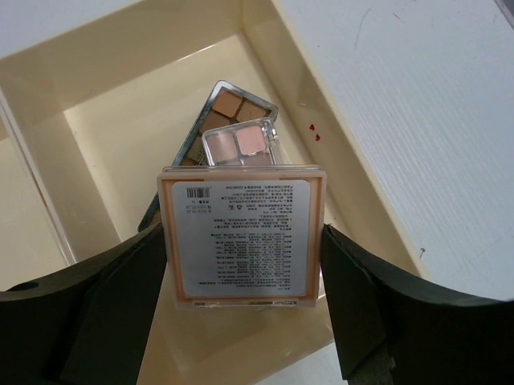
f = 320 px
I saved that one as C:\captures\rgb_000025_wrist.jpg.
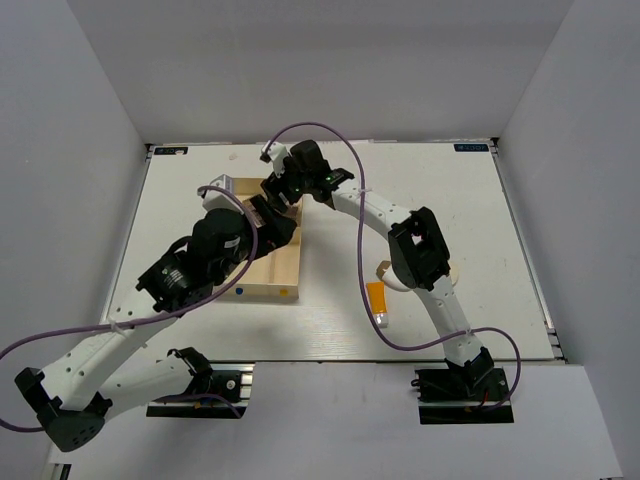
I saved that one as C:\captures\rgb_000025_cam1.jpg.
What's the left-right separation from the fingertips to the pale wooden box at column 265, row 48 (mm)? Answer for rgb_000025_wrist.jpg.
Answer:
right 11 millimetres
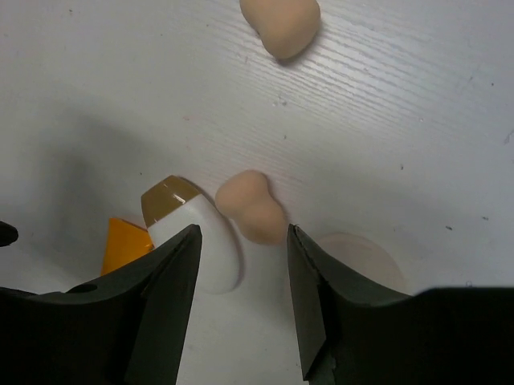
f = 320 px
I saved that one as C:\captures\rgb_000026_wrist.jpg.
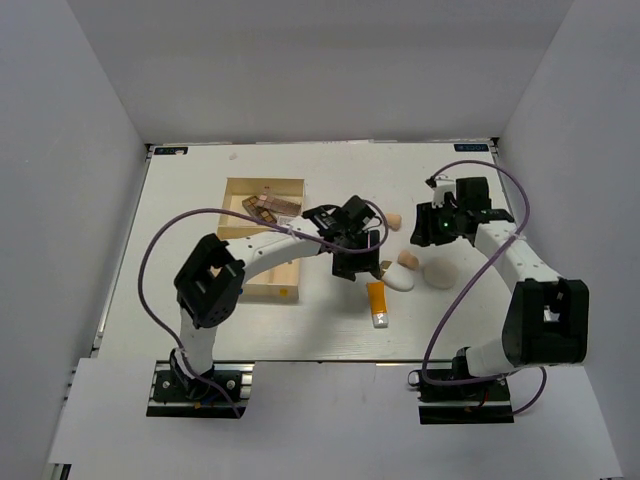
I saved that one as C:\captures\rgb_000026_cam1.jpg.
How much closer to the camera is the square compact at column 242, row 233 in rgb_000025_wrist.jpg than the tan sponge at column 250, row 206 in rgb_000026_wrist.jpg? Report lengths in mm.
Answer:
71 millimetres
